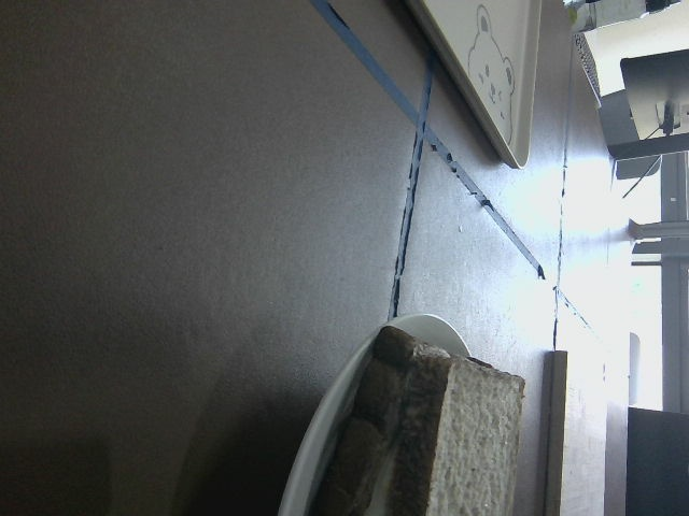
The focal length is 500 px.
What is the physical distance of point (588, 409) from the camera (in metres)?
0.703

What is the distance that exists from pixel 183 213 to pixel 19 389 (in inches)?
2.82

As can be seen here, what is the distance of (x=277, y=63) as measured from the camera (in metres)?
0.212

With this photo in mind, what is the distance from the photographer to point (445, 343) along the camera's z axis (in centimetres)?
26.5

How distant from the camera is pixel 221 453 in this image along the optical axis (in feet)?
0.598

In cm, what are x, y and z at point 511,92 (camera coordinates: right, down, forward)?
(15.9, -16.0, 47.7)

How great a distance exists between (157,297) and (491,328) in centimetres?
32.4

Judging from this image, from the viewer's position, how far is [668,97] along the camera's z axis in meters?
1.076

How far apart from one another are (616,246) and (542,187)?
62.4 centimetres

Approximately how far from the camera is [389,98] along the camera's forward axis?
28.9cm

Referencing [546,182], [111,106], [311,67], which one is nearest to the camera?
[111,106]

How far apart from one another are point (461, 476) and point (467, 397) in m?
0.032

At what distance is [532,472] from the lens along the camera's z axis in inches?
20.47

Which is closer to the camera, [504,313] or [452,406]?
[452,406]

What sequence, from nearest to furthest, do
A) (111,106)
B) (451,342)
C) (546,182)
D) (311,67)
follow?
1. (111,106)
2. (311,67)
3. (451,342)
4. (546,182)

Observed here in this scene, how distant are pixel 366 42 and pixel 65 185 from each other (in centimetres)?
18.6

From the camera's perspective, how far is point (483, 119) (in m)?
0.393

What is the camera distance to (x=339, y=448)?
20.2cm

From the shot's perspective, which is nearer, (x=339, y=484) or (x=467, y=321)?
(x=339, y=484)

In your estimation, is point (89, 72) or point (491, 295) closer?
point (89, 72)

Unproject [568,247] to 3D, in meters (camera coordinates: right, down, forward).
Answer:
(0.307, -0.018, 0.688)

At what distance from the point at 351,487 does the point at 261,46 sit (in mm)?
180

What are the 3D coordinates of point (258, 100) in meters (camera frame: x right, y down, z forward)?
(-0.035, -0.065, 0.203)
